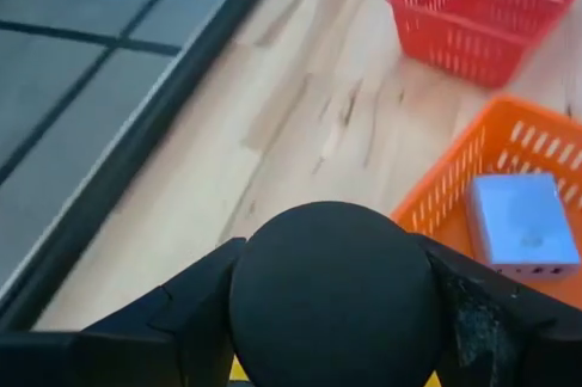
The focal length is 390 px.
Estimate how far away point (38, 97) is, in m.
1.91
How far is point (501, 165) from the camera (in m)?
0.25
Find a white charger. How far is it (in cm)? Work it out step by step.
Pixel: (524, 243)
Edges: (511, 174), (532, 279)
Span in pixels = √((532 - 511)² + (279 - 174)²) = 107 px
Physical span ≈ 5.9 cm
Depth = focal length · physical span / span in pixels = 390 · 5.9 / 107 = 21.5 cm
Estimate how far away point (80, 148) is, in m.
1.66
